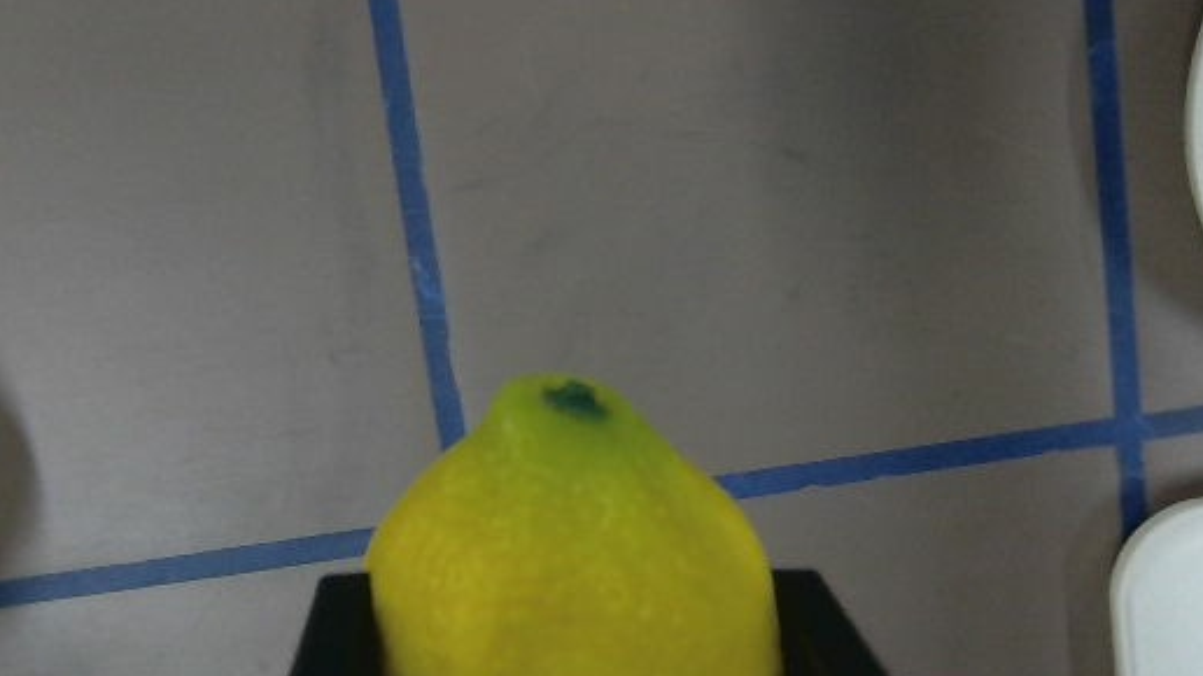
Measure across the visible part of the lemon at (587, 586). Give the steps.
Physical size ≈ 5.1 cm
Opposite edges: (371, 586), (770, 586)
Size in the image = 770 − 371 = 399 px
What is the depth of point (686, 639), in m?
0.12
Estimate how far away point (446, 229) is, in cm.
36.8
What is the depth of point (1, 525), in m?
0.38
